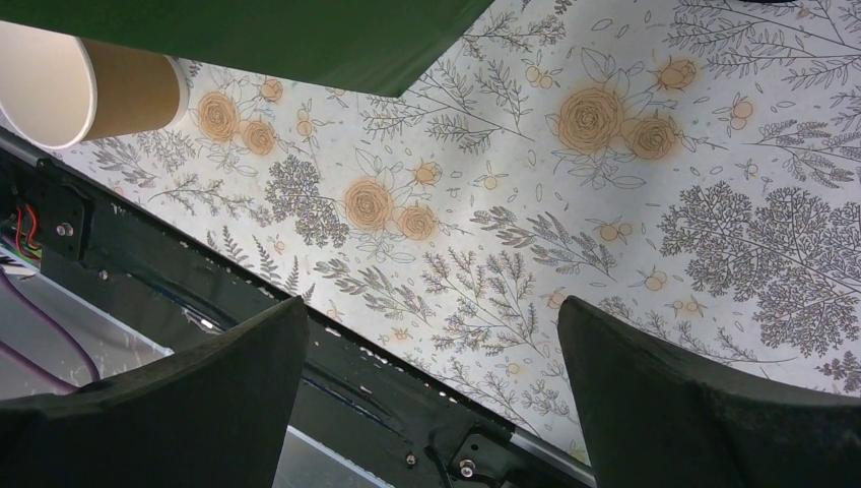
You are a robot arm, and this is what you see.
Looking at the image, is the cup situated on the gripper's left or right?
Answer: I'm going with left.
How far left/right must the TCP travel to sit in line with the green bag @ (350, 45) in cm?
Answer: About 3.6 cm left, I think.
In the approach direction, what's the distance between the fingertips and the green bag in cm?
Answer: 10.9 cm more.
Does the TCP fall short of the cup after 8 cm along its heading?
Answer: Yes.
